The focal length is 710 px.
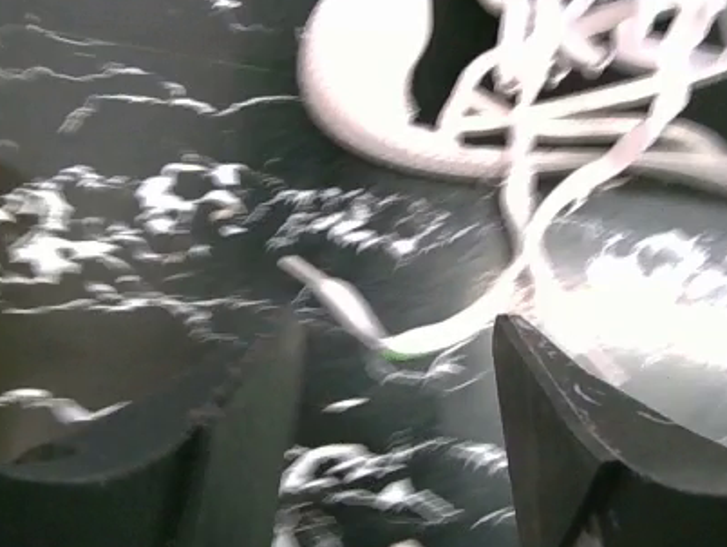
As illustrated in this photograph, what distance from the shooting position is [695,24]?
21.0cm

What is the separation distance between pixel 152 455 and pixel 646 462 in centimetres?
5.2

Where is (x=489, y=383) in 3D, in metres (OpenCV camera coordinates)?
(0.050, 0.043, 0.280)

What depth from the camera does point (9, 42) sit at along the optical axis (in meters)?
0.320

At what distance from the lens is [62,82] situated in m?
0.315

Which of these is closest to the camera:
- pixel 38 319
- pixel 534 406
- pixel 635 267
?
pixel 534 406

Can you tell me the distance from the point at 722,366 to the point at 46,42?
0.320 metres

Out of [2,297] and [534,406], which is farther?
[2,297]

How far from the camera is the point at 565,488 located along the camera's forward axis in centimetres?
8.5

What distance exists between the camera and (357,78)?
0.263 metres

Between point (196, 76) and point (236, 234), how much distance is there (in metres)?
0.073

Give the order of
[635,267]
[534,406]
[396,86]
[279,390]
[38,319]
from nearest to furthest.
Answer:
[534,406] → [279,390] → [396,86] → [635,267] → [38,319]

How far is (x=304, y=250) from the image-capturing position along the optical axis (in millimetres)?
294

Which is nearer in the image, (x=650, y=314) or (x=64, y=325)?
(x=650, y=314)

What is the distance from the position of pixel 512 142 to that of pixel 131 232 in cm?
16.3

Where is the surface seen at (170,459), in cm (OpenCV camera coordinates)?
(-1.9, 1.9, 7.3)

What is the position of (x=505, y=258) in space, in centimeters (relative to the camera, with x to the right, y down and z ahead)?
(5.8, -0.6, 28.6)

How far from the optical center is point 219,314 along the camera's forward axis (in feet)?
0.964

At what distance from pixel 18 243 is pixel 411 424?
7.15 inches

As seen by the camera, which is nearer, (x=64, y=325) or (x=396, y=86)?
(x=396, y=86)

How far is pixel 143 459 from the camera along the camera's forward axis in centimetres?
7.2

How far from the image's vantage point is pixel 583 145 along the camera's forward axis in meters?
0.250

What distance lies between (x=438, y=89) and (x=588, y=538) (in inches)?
8.08
